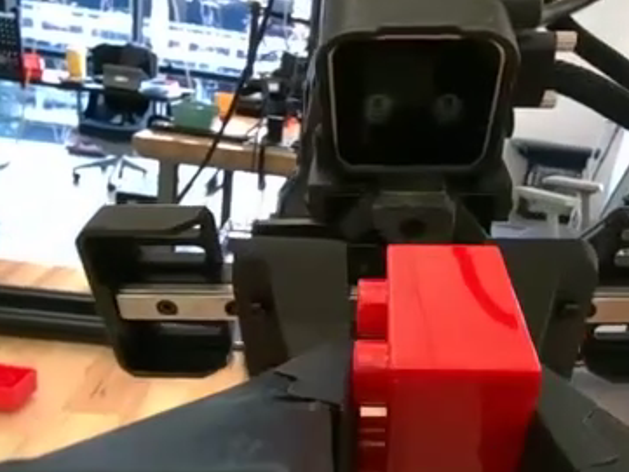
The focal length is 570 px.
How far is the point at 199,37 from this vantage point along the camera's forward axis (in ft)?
12.646

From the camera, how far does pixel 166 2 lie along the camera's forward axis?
12.556ft

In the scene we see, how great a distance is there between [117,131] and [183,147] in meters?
1.819

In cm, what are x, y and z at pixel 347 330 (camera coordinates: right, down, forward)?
(0.9, 2.4, 14.1)

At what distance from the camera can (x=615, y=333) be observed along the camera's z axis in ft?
0.542

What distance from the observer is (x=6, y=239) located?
117.66 inches

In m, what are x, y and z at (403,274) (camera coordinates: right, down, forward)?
(0.015, 0.006, 0.093)

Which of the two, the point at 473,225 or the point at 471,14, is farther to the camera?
the point at 473,225

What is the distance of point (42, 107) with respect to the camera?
159.60 inches

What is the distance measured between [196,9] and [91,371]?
3.723 metres

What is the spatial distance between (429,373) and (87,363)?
0.506 meters

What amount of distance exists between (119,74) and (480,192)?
3.528m

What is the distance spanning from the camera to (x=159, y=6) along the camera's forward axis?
383.3 centimetres

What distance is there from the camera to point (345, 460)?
7.5 centimetres

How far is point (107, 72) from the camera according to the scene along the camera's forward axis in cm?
337.1

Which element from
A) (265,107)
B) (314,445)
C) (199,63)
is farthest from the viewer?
(199,63)

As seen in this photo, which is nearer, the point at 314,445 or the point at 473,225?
the point at 314,445

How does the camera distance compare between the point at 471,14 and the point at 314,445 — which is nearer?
the point at 314,445

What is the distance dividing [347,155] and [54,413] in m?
0.385

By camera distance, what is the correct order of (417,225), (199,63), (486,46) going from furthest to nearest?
(199,63) > (417,225) > (486,46)

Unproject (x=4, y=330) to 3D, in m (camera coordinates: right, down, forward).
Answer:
(-0.289, 0.089, 0.548)

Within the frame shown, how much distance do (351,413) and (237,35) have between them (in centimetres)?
402.2

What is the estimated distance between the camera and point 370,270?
162 millimetres
